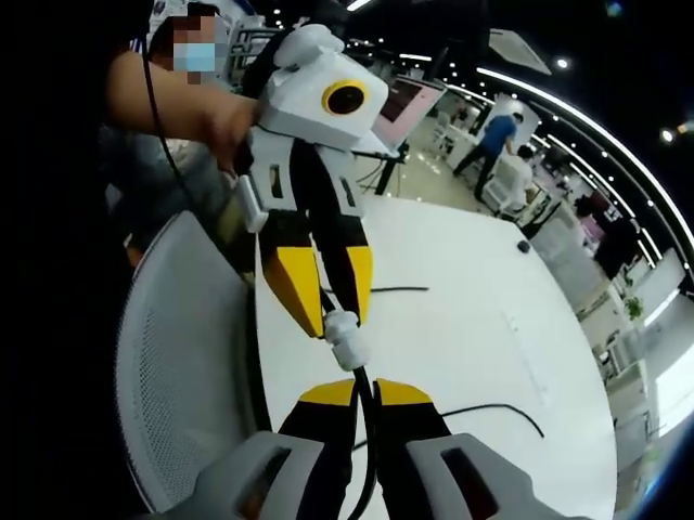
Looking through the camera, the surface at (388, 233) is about 58.0 cm away.
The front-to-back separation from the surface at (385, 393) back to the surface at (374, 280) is 38.0 cm.
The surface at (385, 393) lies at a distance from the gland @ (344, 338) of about 3.9 cm.
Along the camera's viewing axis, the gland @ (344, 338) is 11.7 cm out.
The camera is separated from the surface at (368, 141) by 58.7 cm.
